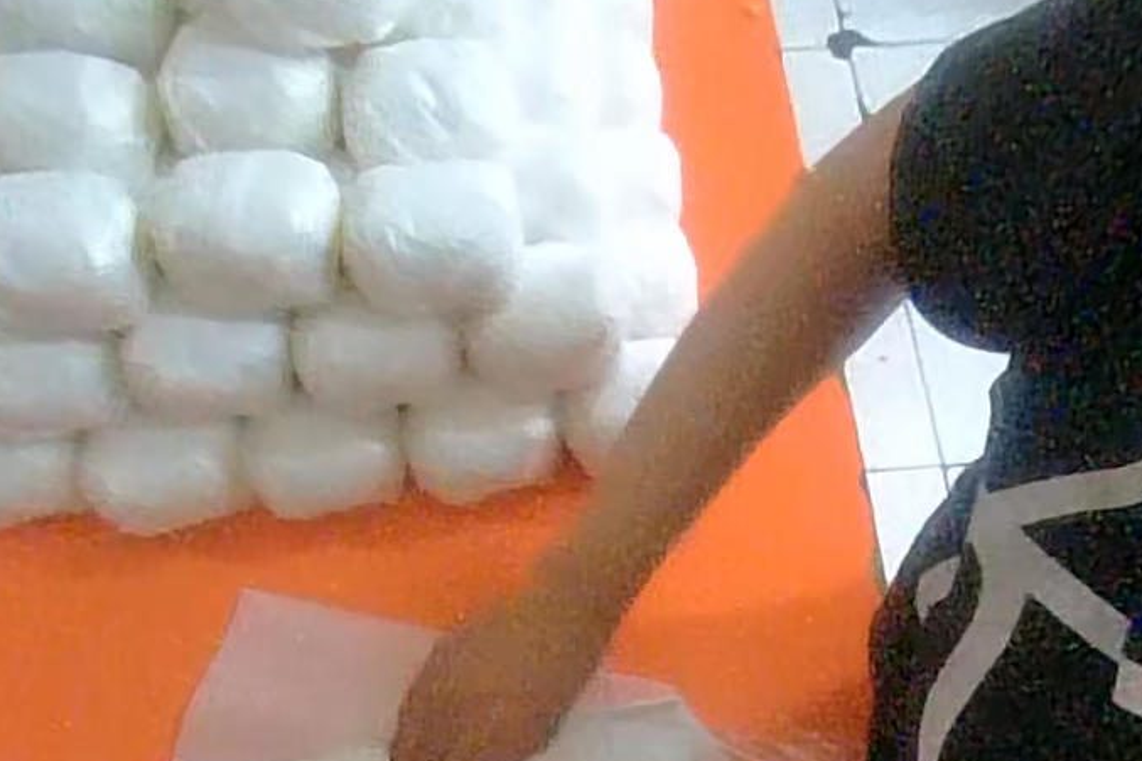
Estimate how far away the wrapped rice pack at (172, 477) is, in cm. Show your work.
Edges: (79, 477), (243, 478)
Actual size ≈ 8.0 cm
Apparent size = √((243 - 79)² + (478 - 477)²) = 164 px
Focal length ≈ 1080 px
Depth = focal length · actual size / apparent size = 1080 · 8.0 / 164 = 52.7 cm
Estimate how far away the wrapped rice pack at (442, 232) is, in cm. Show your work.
Edges: (339, 241), (523, 241)
Actual size ≈ 8.3 cm
Apparent size = 523 - 339 = 184 px
Depth = focal length · actual size / apparent size = 1080 · 8.3 / 184 = 48.7 cm
